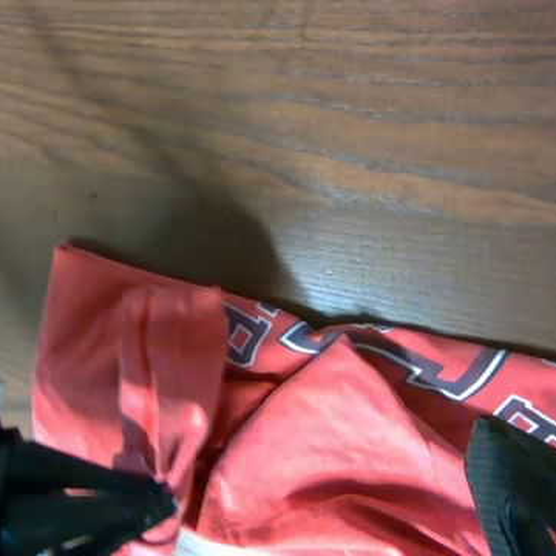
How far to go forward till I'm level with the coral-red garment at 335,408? 5.4 in
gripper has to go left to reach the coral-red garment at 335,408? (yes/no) no
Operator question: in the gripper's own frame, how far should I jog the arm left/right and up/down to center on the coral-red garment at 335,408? right: 2.4 in, down: 3.9 in
